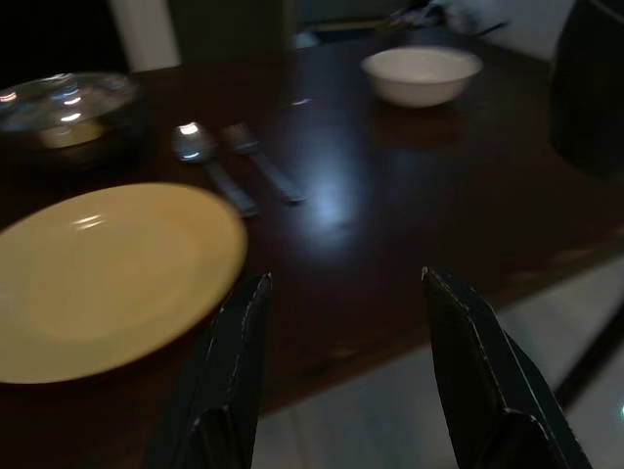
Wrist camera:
> i need the depth for the spot at <353, 311>
Report lengths in m. Tell me briefly.
0.281 metres from the camera.
> does the camera sit more than 0.15 metres from the spot at <254, 230>
yes
> what's the real distance the spot at <24, 120> to the spot at <110, 152>
Report lengths in m. Tell me briefly.
Close to 0.104 metres.
> I'd like to know the distance between the spot at <225, 252> and the spot at <104, 366>. Report lengths in m. Tell me briefly.
Roughly 0.115 metres in a straight line.
> Which is closer: the spot at <110, 152>, the spot at <140, 243>? Tell me briefly.
The spot at <140, 243>, it seems.
> Distance to the spot at <225, 252> exceeds distance to the spot at <104, 366> by how much (m)? Tell me briefly.
Around 0.076 metres, I think.
